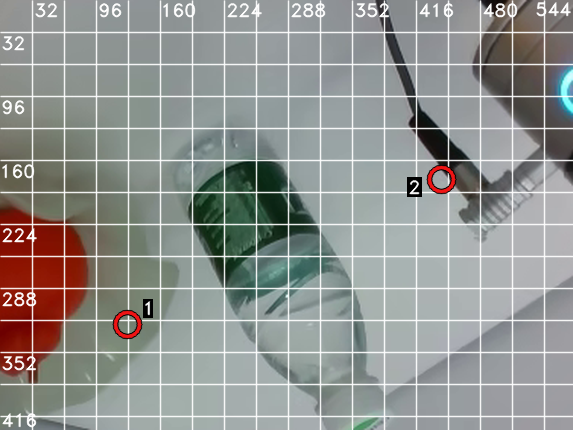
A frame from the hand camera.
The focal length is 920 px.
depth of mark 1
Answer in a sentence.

The z-distance from the camera to mark 1 is 20.3 inches.

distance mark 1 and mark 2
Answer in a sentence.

In the real scene, mark 1 and mark 2 are separated by 9.8 inches, point to point.

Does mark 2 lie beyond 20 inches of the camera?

yes

